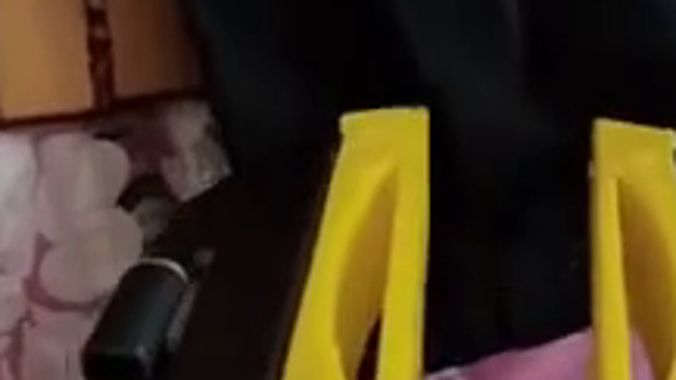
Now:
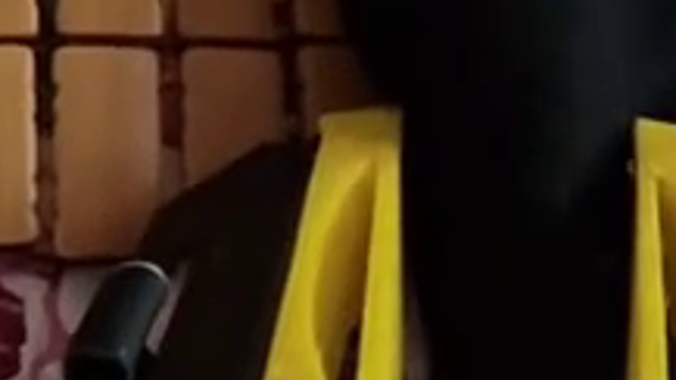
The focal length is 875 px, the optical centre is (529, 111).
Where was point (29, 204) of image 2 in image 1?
out of view
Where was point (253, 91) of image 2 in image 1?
out of view
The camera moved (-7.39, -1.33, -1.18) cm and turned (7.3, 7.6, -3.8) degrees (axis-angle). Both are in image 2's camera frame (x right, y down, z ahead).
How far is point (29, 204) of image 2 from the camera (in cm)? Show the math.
In image 1: out of view, so can't triangulate
Depth by eye ≈ 15.8 cm
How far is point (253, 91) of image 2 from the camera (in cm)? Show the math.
In image 1: out of view, so can't triangulate
Depth by eye ≈ 18.8 cm
